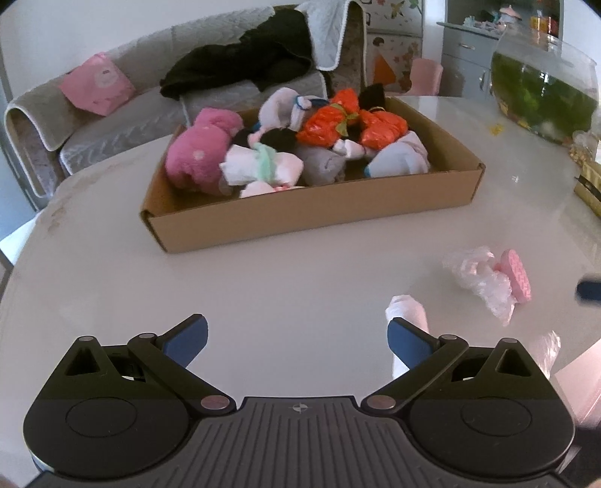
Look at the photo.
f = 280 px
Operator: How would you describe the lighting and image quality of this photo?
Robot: The scene is brightly lit, and the picture looks a little soft.
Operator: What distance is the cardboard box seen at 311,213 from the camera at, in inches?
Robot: 9.5
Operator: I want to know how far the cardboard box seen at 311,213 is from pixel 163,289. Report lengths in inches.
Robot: 5.7
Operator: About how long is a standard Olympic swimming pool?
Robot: An Olympic swimming pool is 50 metres long.
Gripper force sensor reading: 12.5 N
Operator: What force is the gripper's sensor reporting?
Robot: 12.5 N
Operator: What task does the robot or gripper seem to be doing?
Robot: It seems to be gathering small items from the table and putting them into a container.
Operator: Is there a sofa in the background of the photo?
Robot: Yes, there is a grey sofa in the background.
